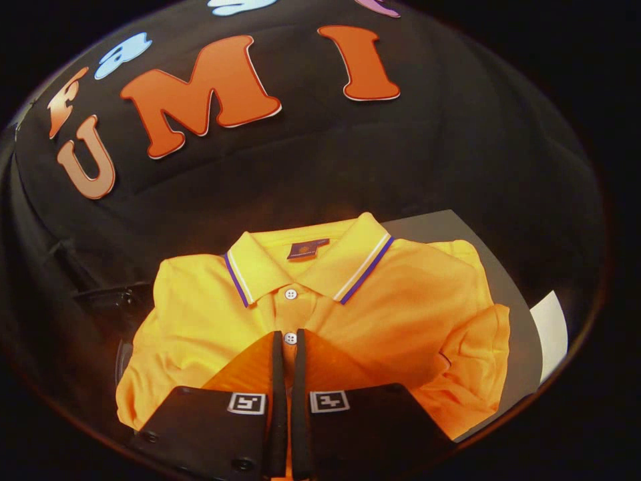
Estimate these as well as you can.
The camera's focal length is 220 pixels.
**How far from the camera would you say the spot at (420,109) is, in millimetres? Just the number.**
459

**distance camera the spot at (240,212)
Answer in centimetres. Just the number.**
59.6

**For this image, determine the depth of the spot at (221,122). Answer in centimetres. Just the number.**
40.7

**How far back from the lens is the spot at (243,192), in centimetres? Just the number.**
55.5

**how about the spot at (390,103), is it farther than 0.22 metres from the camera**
Yes.

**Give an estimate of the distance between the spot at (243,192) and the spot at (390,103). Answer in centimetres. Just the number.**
51.1

